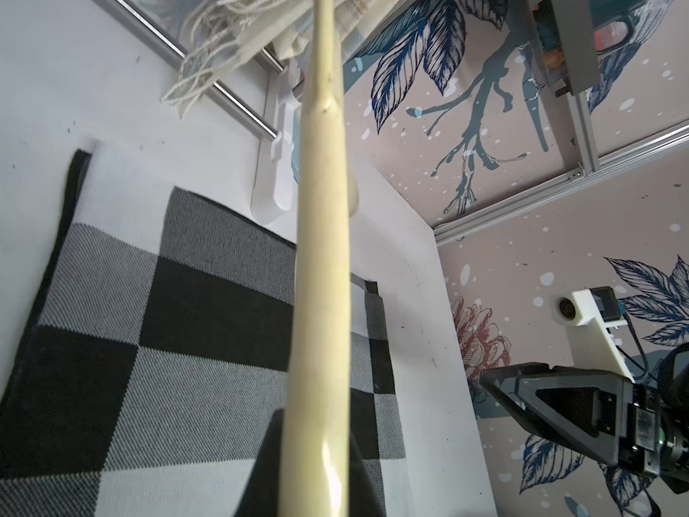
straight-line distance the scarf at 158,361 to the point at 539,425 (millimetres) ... 325
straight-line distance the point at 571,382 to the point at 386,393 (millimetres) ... 259
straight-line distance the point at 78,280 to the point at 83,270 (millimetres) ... 8
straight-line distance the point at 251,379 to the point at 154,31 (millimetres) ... 362
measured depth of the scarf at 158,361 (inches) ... 9
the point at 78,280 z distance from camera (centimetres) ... 21
